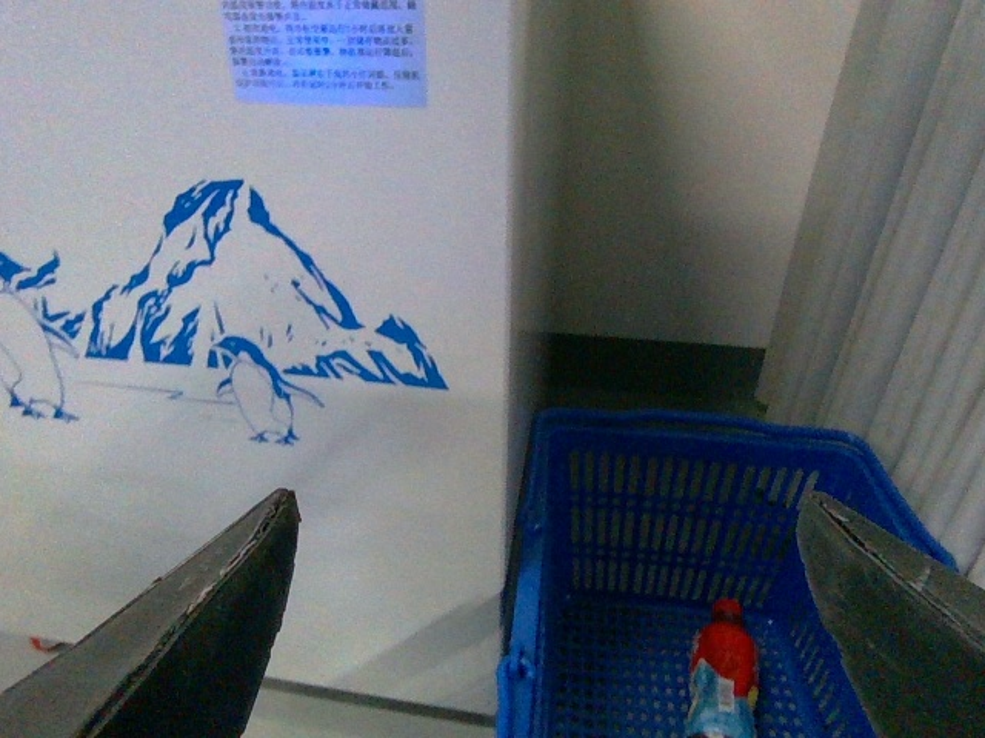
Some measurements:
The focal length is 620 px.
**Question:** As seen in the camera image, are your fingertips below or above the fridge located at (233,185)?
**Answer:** In the camera image, the fingertips are below the fridge located at (233,185).

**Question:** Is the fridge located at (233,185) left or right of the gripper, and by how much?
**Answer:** My estimate is 14.2 cm left.

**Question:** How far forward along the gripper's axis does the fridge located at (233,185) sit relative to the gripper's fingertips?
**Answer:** Roughly 24.4 cm ahead of the tips.

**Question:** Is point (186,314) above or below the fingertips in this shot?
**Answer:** In the shot, point (186,314) is above the fingertips.

